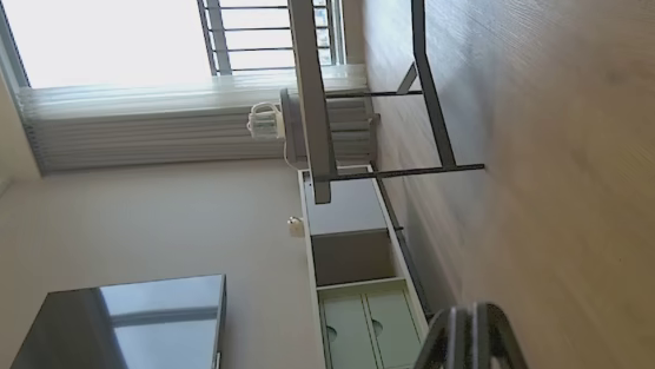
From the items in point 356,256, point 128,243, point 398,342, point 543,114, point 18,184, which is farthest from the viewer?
point 18,184

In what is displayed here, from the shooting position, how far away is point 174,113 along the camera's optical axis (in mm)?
3629

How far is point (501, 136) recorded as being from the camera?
139.9cm

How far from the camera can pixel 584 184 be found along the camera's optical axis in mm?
972

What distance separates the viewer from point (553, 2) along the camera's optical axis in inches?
41.32

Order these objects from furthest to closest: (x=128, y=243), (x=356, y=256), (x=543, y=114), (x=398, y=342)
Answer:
1. (x=128, y=243)
2. (x=356, y=256)
3. (x=398, y=342)
4. (x=543, y=114)

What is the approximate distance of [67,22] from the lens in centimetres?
373.6

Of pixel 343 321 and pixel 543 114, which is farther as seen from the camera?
pixel 343 321

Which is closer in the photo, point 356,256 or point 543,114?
point 543,114

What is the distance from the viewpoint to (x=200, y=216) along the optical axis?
3.21 metres

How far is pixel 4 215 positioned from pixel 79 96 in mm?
798

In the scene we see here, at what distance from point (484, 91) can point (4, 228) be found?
2.65 meters

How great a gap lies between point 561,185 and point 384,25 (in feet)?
6.61

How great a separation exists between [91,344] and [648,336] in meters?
2.05

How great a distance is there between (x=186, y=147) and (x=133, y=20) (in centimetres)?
77.7

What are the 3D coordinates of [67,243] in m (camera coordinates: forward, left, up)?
(3.081, 1.194, -0.287)

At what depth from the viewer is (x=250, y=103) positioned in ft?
11.88

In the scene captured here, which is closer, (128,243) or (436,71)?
(436,71)

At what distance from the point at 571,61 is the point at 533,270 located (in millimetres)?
486

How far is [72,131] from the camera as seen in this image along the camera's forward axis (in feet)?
12.06

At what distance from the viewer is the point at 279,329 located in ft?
7.93

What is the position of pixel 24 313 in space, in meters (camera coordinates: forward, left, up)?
(2.659, 1.205, -0.530)

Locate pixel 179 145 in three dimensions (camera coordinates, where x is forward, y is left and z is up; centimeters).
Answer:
(371.0, 82.8, 21.8)
